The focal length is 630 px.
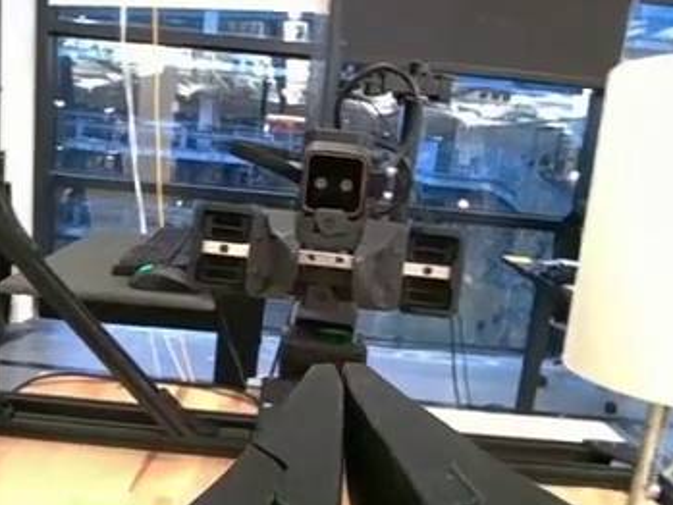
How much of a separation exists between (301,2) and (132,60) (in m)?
0.933

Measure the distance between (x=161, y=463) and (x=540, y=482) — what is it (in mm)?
386

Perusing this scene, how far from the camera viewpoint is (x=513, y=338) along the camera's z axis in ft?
11.802

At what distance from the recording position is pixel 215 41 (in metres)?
3.216

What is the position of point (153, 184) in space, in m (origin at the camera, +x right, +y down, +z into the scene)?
(-1.010, -0.373, 3.374)

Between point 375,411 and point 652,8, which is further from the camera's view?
point 652,8

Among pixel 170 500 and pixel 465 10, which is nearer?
pixel 170 500

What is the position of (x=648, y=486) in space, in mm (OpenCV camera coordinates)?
(258, 195, 528)

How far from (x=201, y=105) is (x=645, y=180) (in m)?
3.085

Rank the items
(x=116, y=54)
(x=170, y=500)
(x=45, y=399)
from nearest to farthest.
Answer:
1. (x=170, y=500)
2. (x=45, y=399)
3. (x=116, y=54)

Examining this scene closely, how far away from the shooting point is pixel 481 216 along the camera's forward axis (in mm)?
3538

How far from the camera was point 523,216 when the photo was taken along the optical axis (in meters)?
3.527

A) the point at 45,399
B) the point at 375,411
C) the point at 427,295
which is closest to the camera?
the point at 375,411

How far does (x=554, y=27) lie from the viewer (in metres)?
3.302

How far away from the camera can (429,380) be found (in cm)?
316.5

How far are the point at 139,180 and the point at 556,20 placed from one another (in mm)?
2316

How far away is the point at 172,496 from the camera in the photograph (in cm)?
54.4

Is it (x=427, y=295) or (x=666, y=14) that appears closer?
(x=427, y=295)

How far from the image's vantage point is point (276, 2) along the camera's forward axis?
3172 millimetres

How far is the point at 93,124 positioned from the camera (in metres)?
3.322

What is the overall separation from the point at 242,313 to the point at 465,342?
2.785 meters

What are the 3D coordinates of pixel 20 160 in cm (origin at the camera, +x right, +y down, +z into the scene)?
(-164.3, -47.5, 312.8)

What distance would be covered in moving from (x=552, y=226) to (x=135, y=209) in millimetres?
2298
